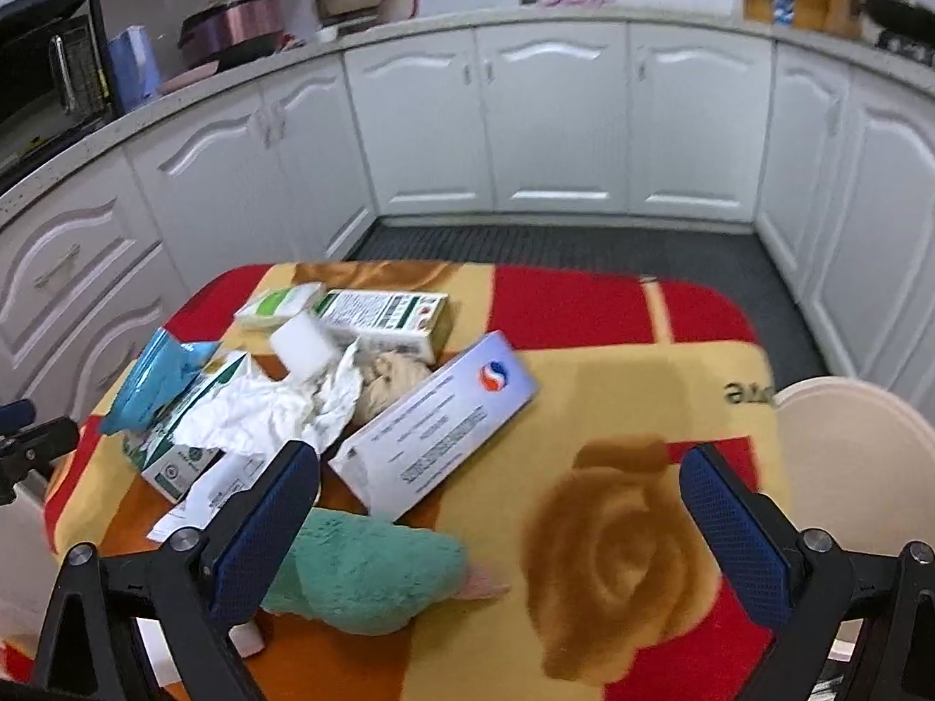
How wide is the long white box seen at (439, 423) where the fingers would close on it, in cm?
4.8
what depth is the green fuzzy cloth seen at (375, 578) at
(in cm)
14.7
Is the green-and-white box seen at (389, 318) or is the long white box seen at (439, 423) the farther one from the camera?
green-and-white box
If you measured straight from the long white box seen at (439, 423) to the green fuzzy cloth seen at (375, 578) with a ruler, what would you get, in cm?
10.1
